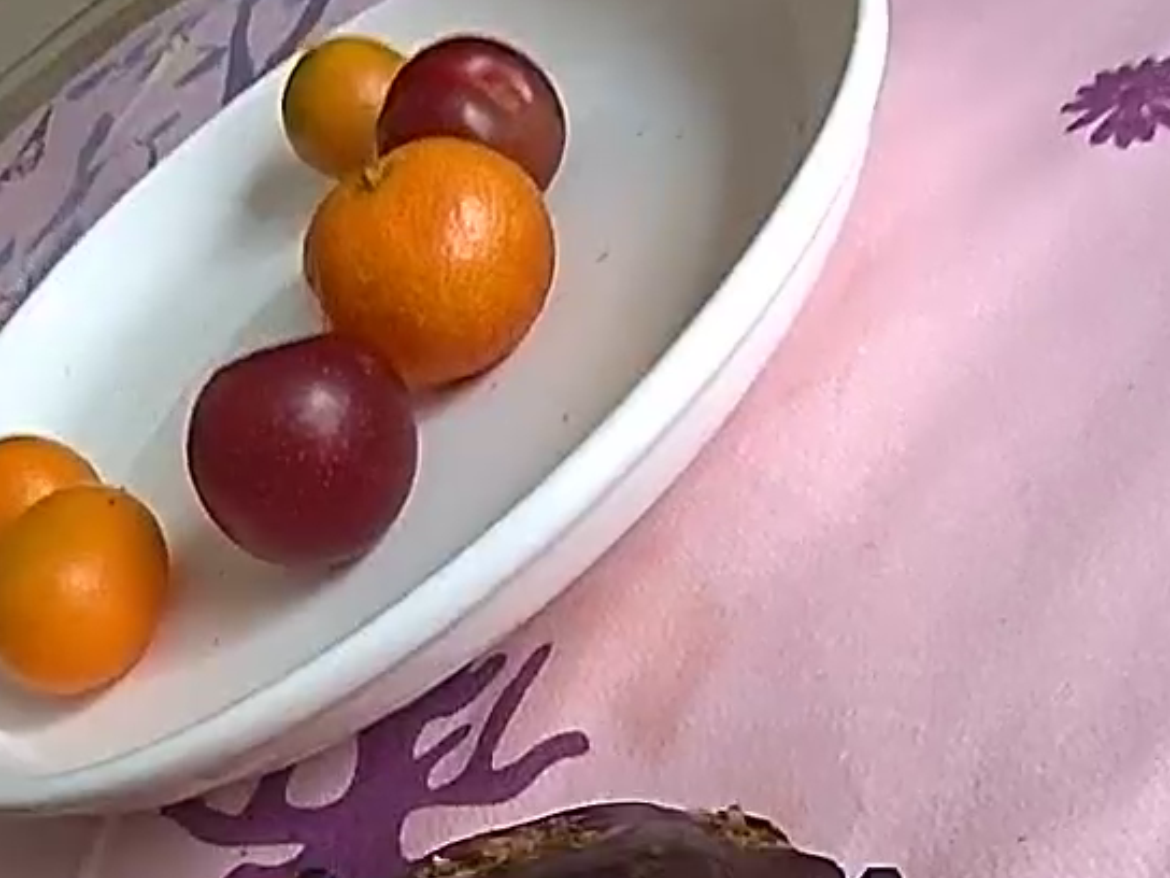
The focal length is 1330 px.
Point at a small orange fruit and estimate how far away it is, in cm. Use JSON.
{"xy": [435, 252], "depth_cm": 21.9}
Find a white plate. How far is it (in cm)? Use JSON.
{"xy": [708, 31], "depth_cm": 27.0}
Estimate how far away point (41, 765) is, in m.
0.226
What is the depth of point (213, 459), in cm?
21.2
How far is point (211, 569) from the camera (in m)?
0.253
